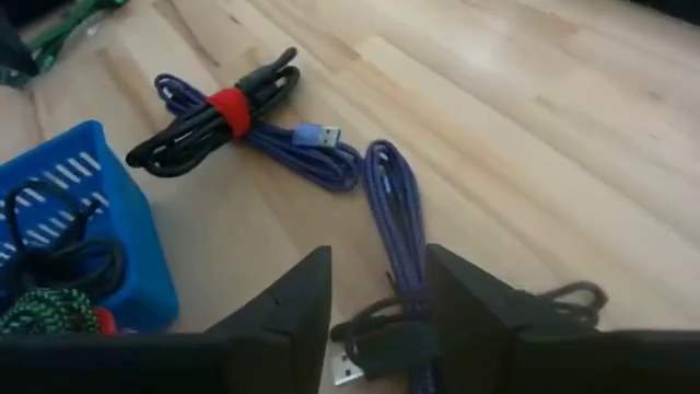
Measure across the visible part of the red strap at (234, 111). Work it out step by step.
Physical size ~ 2.8 cm
Endpoints: (219, 90), (248, 130)
Apparent size = sqrt((248 - 219)**2 + (130 - 90)**2) = 49 px
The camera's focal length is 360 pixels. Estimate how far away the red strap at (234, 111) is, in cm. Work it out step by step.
Depth = focal length * physical size / apparent size = 360 * 2.8 / 49 = 20.6 cm
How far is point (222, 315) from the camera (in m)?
0.182
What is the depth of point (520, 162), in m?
0.195
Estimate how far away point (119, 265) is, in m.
0.138
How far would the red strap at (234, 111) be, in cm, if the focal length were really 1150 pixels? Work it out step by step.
Depth = focal length * physical size / apparent size = 1150 * 2.8 / 49 = 65.7 cm
